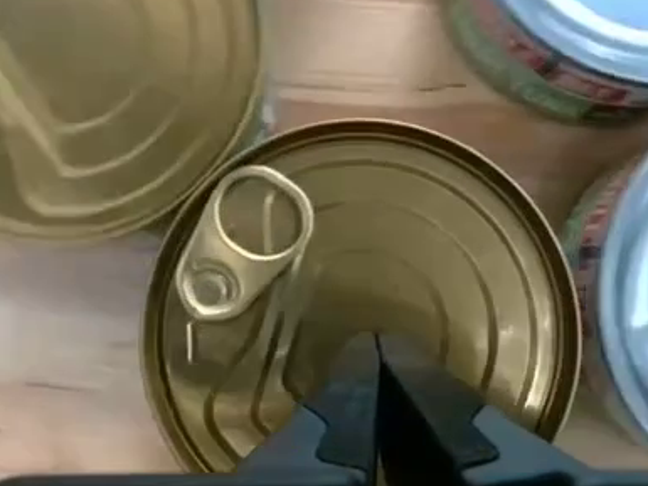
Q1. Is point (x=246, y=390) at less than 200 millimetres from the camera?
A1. Yes

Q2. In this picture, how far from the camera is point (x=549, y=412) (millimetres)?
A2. 104 millimetres

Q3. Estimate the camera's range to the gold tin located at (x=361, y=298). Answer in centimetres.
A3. 10.5 centimetres

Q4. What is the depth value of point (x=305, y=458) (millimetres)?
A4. 60 millimetres

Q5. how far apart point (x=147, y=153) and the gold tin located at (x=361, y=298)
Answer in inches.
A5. 2.0 inches

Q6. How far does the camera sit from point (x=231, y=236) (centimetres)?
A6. 10.5 centimetres

